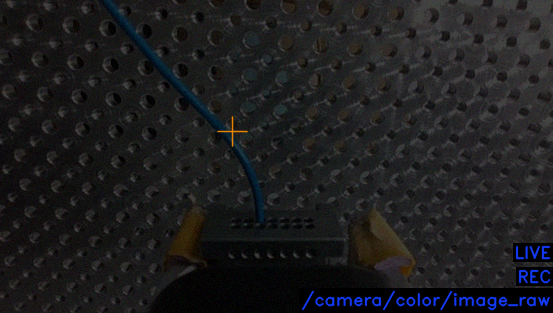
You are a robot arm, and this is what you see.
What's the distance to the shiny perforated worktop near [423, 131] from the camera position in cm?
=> About 28 cm from the camera.
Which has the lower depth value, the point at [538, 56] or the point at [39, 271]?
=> The point at [538, 56] is closer.
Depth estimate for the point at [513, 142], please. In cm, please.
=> About 28 cm.
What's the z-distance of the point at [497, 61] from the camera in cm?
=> Close to 26 cm.
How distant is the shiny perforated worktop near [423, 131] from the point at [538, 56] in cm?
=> Roughly 9 cm.
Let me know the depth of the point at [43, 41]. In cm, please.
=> Maybe 25 cm.
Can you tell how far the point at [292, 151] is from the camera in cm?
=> Approximately 28 cm.
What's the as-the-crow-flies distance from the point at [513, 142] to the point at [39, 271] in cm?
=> Around 37 cm.
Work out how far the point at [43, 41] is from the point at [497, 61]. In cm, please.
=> I'd say 30 cm.
